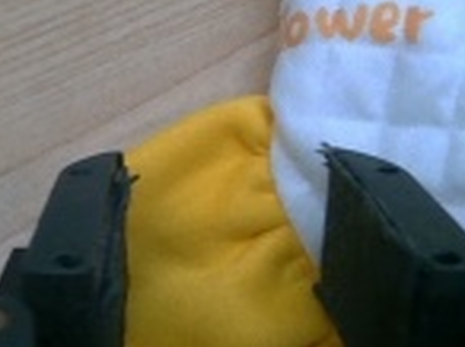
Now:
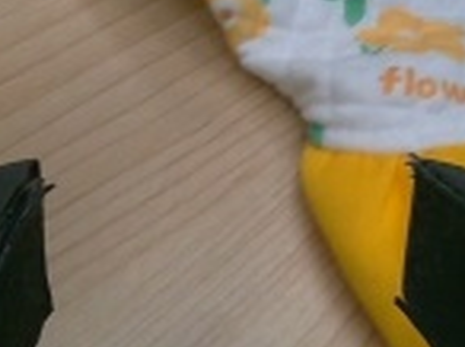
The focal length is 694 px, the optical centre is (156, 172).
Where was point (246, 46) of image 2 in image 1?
hidden
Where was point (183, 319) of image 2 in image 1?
out of view
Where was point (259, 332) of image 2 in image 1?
out of view
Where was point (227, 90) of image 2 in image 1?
hidden
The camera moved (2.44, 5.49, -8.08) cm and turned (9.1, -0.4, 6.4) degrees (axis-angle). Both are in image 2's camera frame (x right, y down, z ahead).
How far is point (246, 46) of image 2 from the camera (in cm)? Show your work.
Same point in image 1: hidden, so can't triangulate
Depth ≈ 19.0 cm
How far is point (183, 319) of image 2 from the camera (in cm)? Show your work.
Same point in image 1: out of view, so can't triangulate
Depth ≈ 15.7 cm
